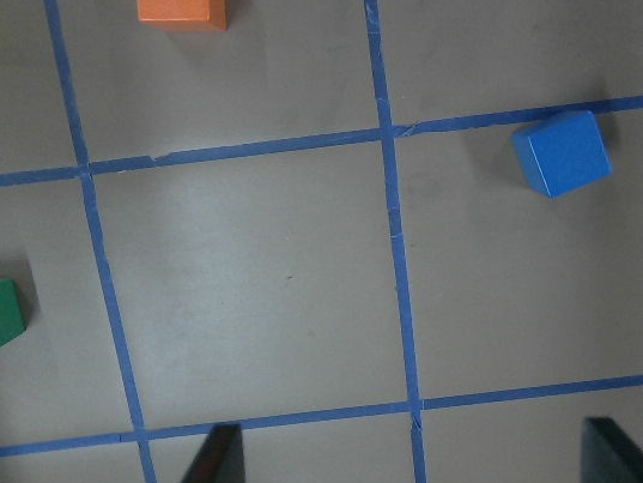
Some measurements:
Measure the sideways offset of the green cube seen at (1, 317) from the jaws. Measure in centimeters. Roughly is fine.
Left by 31 cm.
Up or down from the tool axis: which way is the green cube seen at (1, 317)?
Down.
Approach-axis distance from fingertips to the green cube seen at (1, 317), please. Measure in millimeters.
282 mm.
